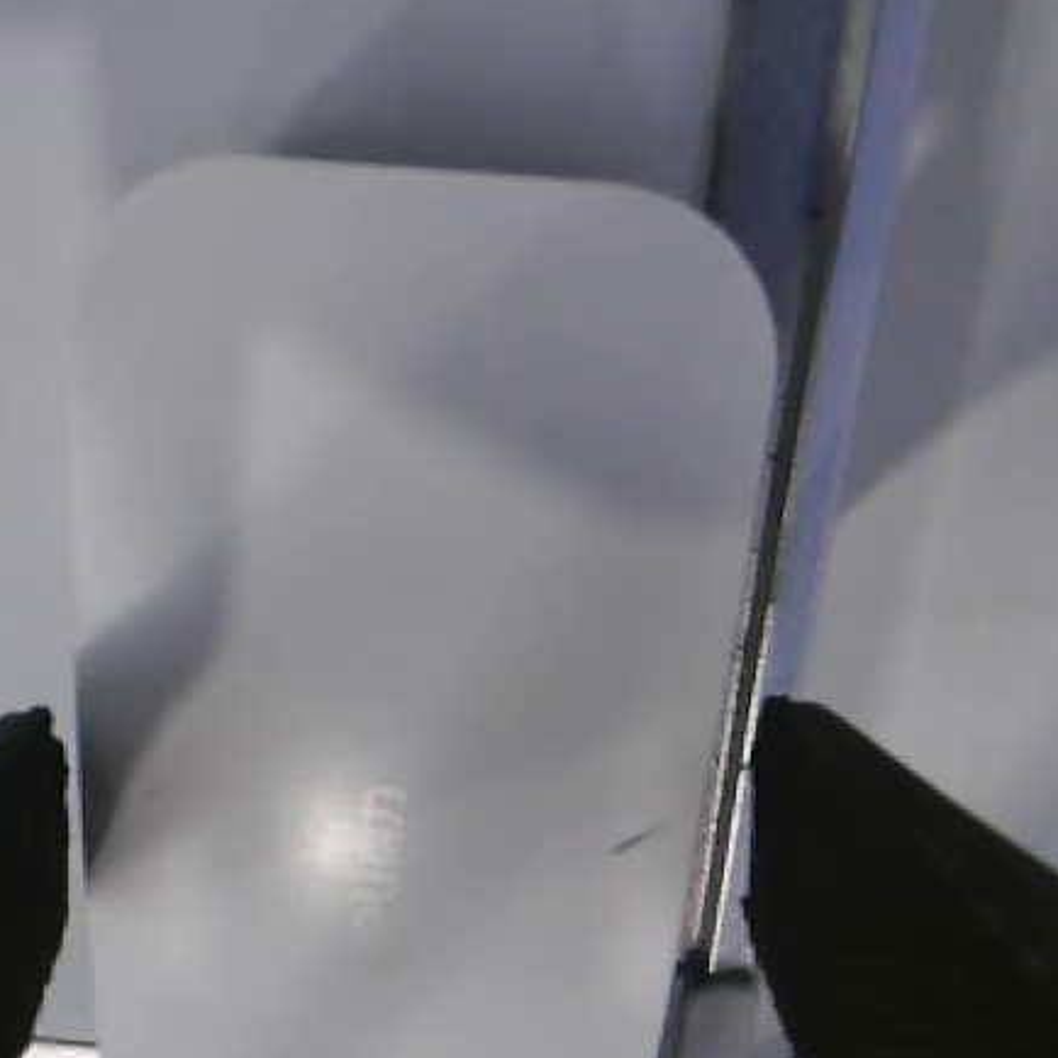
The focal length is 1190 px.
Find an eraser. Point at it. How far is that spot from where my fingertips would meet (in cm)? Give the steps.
Where the fingertips would meet: pixel (401, 780), depth ~ 12.1 cm
Eraser: pixel (408, 676), depth ~ 10.7 cm
Ahead = object depth - fingertip depth = 10.7 - 12.1 = -1.4 cm
Right of the fingertips ~ 0.1 cm
Down from the fingertips ~ -1.2 cm
Distance = sqrt(ahead**2 + right**2 + down**2) = sqrt((-1.4)**2 + 0.1**2 + (-1.2)**2) = 1.8 cm
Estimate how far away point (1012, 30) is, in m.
0.117
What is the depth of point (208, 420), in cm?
10.2
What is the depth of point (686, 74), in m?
0.115
